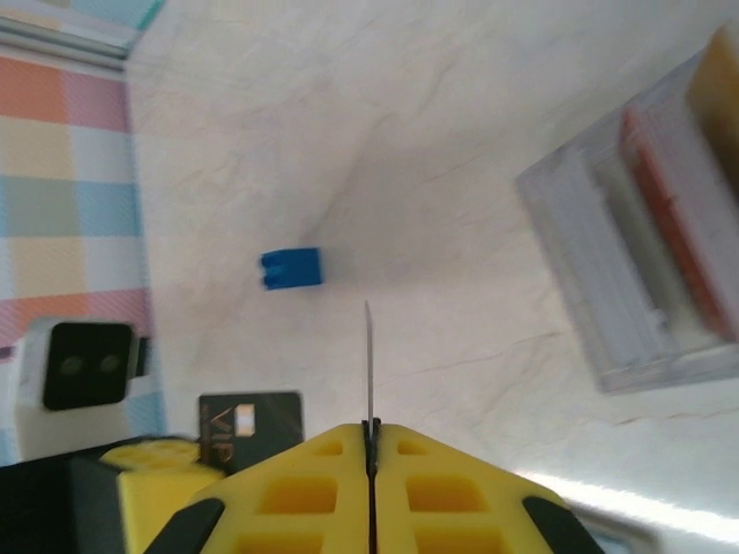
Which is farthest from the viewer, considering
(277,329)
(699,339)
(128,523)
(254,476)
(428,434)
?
(277,329)

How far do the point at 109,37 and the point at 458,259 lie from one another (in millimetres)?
699

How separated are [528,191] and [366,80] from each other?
0.512 ft

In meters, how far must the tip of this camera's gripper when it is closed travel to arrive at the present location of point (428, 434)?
0.241

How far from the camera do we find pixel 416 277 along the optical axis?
0.315 m

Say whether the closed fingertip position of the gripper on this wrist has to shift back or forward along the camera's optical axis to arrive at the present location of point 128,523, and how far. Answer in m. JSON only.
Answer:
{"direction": "forward", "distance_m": 0.069}

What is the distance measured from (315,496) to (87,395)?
7.49 inches

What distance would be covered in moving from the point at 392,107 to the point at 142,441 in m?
0.256

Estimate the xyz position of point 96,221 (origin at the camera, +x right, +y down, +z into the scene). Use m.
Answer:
(-0.423, -0.091, 0.712)

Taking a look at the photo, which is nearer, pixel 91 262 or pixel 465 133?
pixel 465 133

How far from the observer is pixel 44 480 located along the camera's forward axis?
186mm

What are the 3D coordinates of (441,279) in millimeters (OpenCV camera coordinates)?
(51, 1, 299)

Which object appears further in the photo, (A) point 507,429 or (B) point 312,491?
(A) point 507,429

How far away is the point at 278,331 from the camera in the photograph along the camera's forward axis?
44.4 cm

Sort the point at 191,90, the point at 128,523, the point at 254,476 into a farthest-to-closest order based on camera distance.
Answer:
the point at 191,90 > the point at 128,523 > the point at 254,476

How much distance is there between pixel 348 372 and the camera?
0.375m

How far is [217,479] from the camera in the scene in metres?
0.169

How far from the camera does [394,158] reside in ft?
1.051

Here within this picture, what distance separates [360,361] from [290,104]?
23.4 centimetres

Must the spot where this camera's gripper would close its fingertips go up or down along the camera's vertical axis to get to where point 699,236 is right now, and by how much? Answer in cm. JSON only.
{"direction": "up", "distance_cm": 4.8}

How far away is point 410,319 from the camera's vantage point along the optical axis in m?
0.321

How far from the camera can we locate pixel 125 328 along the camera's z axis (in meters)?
0.228

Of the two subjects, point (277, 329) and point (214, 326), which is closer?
point (277, 329)

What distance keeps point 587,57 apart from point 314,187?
8.90 inches

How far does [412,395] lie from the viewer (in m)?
0.325

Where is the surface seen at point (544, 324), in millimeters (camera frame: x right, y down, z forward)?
(100, 26, 252)

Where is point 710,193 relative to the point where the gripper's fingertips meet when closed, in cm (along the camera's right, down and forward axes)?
(10.5, -6.1, 4.6)
